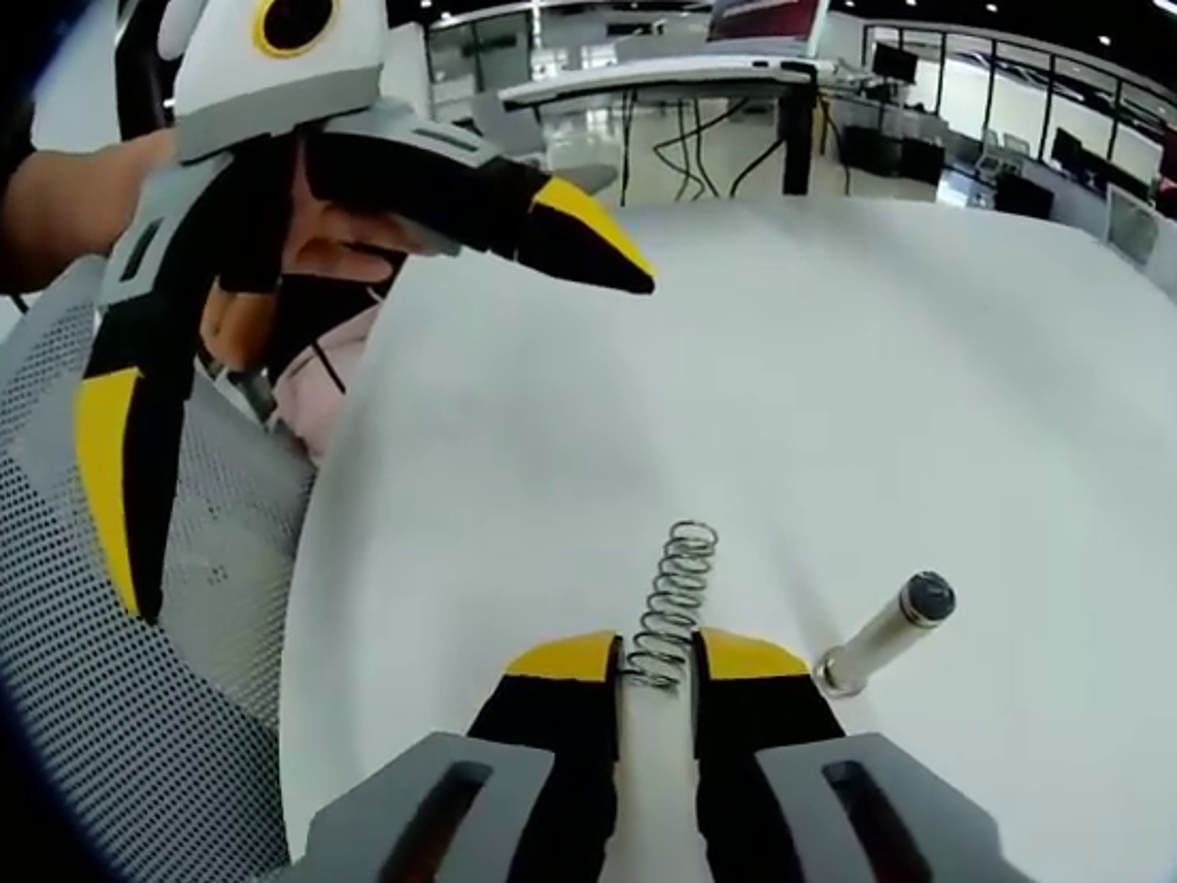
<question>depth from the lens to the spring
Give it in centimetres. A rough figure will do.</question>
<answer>12</answer>
